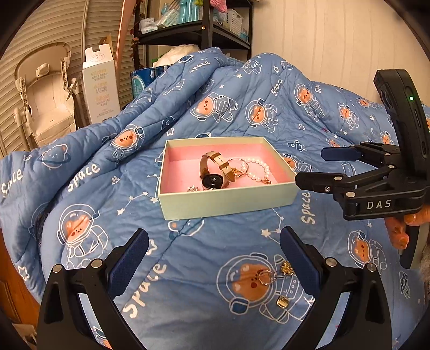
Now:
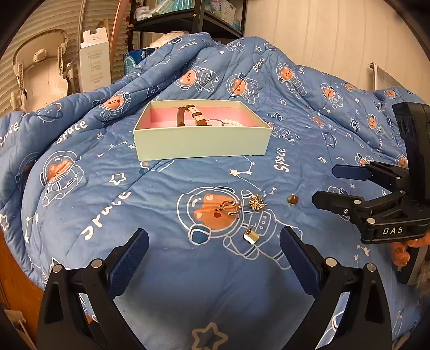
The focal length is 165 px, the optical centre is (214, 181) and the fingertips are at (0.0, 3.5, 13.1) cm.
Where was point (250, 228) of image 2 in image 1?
[282, 294]
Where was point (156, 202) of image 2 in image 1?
[195, 277]
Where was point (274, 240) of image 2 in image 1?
[301, 301]
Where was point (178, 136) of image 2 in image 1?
[206, 198]
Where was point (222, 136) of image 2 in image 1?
[251, 195]
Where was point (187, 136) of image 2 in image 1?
[215, 197]
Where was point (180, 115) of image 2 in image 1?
[204, 161]
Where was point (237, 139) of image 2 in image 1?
[267, 196]
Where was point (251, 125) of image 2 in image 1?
[277, 174]
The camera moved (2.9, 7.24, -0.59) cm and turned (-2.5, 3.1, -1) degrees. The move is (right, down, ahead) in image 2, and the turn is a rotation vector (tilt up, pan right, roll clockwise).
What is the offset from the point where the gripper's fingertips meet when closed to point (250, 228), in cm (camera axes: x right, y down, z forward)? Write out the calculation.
Same point in image 1: (282, 294)
Lens distortion: too large to triangulate
Depth ≈ 15.2 cm
Right of the camera ≈ 3.4 cm
Down from the camera ≈ 4.5 cm
From the fingertips = (right, down, depth) − fingertips = (3.4, 4.5, 15.2) − (0.0, 3.5, 13.1) = (3.4, 1.0, 2.1) cm
Between the fingers? no
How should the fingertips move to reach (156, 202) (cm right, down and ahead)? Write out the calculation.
Same point in image 1: (195, 277)
Lens distortion: too large to triangulate
Depth ≈ 16.2 cm
Right of the camera ≈ -6.0 cm
Down from the camera ≈ 2.2 cm
From the fingertips = (right, down, depth) − fingertips = (-6.0, 2.2, 16.2) − (0.0, 3.5, 13.1) = (-6.0, -1.3, 3.1) cm
Between the fingers? no
